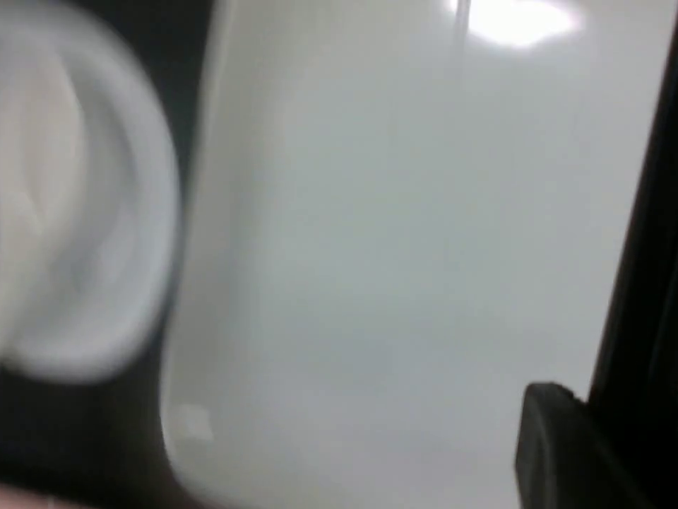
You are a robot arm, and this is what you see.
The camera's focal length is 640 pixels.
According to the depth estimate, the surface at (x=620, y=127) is 25 cm from the camera.
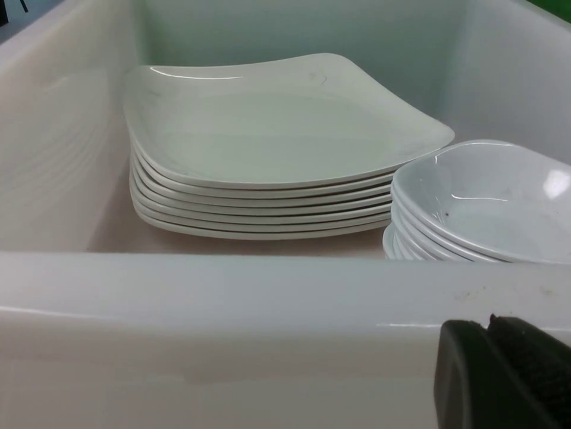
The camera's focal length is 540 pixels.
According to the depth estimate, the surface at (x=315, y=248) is 38 cm from the camera.
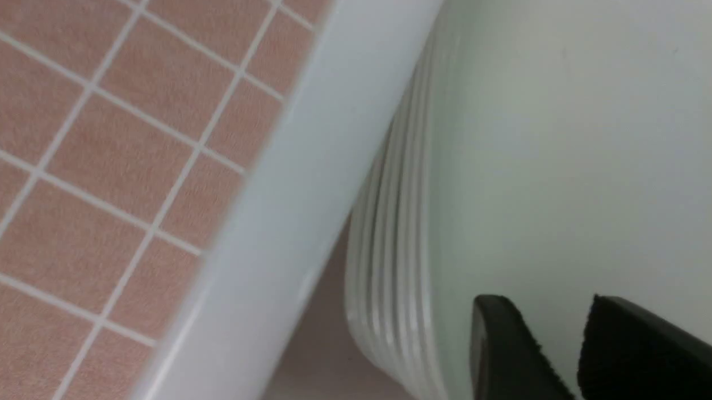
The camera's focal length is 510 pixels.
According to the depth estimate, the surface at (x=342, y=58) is 10 cm from the camera.
